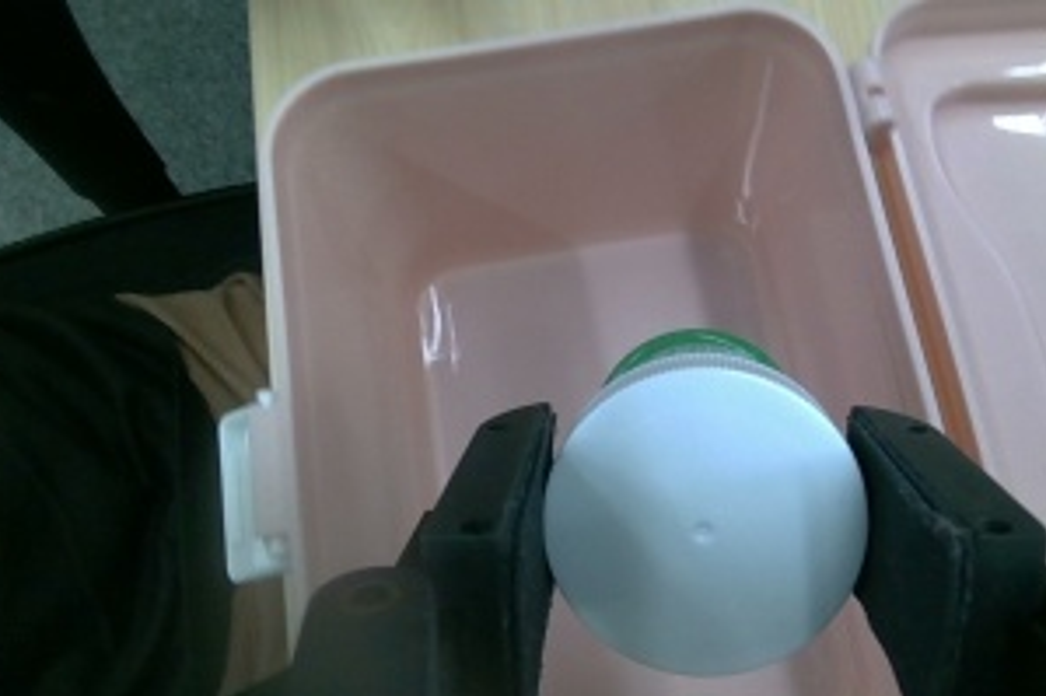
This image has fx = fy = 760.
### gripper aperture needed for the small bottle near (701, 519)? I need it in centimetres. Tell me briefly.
The width across the small bottle near (701, 519) works out to 3.9 centimetres.

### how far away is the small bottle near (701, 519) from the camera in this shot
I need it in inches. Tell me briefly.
The small bottle near (701, 519) sits 3.5 inches from the camera.

